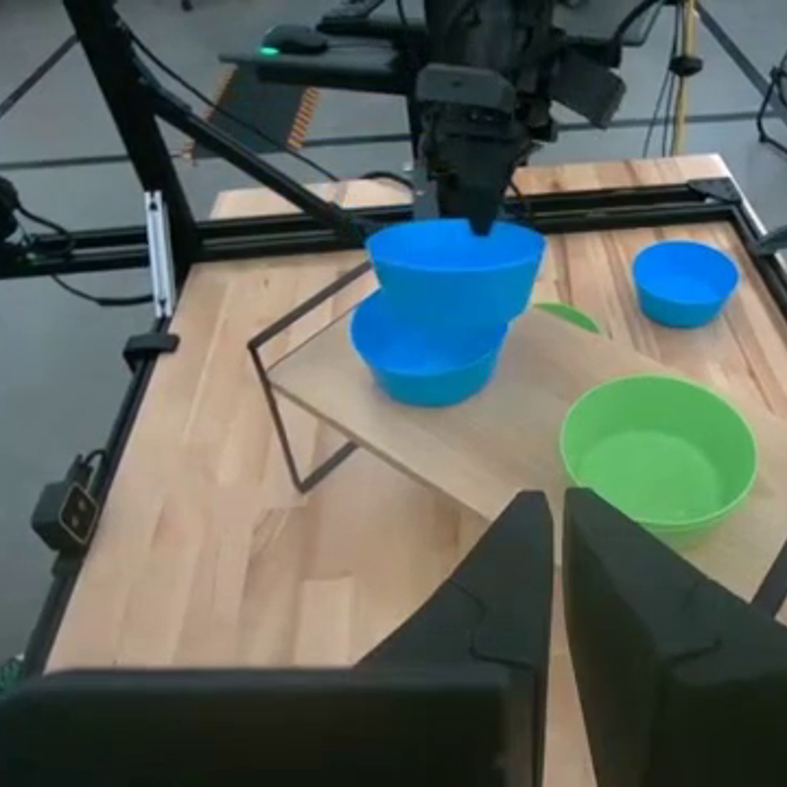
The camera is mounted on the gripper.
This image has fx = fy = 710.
Along the direction of approach, how far does the green bowl seen at (659, 449) lie ahead of the tips in centimeters?
Answer: 33.7 centimetres more.
Along the approach axis only, how far from the fingertips to the blue mini bowl seen at (455, 274) in centimeters?
Answer: 34.4 centimetres in the pointing direction.
Left or right: which way must the jaws travel to line up with the green bowl seen at (659, 449)?
Answer: Looks like right.
For alignment with the blue mini bowl seen at (455, 274), would you move the gripper left or right?
Answer: From what I can see, left.
